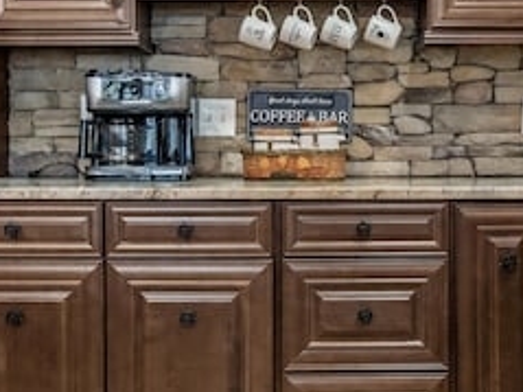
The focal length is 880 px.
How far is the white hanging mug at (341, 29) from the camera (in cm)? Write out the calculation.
Opposite edges: (342, 3), (342, 50)
Physical size ≈ 15.8 cm
Apparent size = 50 − 3 = 47 px
Distance = focal length × physical size / apparent size = 880 × 15.8 / 47 = 295.8 cm
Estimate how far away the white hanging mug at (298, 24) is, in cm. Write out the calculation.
Opposite edges: (299, 3), (299, 49)
Physical size ≈ 15.6 cm
Apparent size = 49 − 3 = 46 px
Distance = focal length × physical size / apparent size = 880 × 15.6 / 46 = 298.4 cm
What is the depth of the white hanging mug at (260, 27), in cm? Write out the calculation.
Opposite edges: (259, 2), (259, 49)
Physical size ≈ 16.0 cm
Apparent size = 49 − 2 = 47 px
Distance = focal length × physical size / apparent size = 880 × 16.0 / 47 = 299.6 cm
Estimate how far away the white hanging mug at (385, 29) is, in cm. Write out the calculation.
Opposite edges: (392, 6), (374, 46)
Physical size ≈ 14.5 cm
Apparent size = √((392 − 374)² + (46 − 6)²) = 44 px
Distance = focal length × physical size / apparent size = 880 × 14.5 / 44 = 290.0 cm
